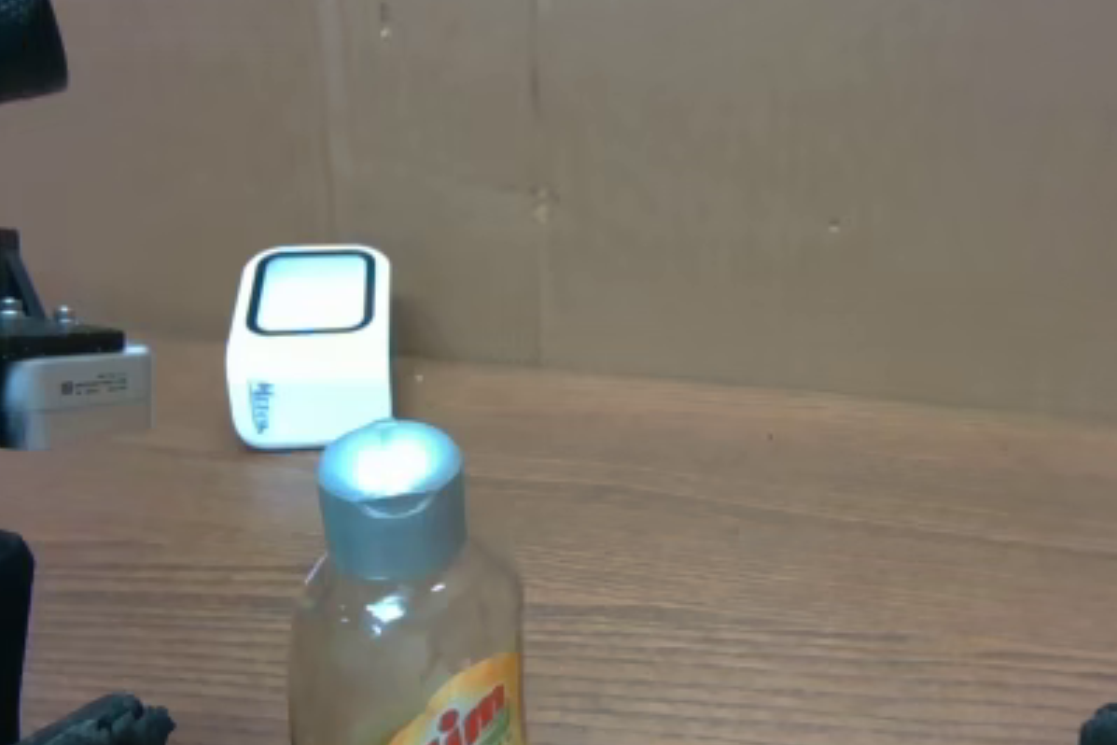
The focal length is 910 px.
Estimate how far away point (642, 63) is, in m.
0.56
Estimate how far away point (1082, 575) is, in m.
0.44
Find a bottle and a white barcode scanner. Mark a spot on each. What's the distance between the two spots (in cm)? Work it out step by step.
Bottle: pixel (404, 645), depth: about 19.7 cm
White barcode scanner: pixel (309, 390), depth: about 51.4 cm
Gap across the image: about 15.1 cm
Depth gap = 51.4 - 19.7 = 31.7 cm
Straight-line distance = sqrt(gap across the image^2 + depth gap^2) = sqrt(15.1^2 + 31.7^2) = 35.1 cm
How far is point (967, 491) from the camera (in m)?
0.51
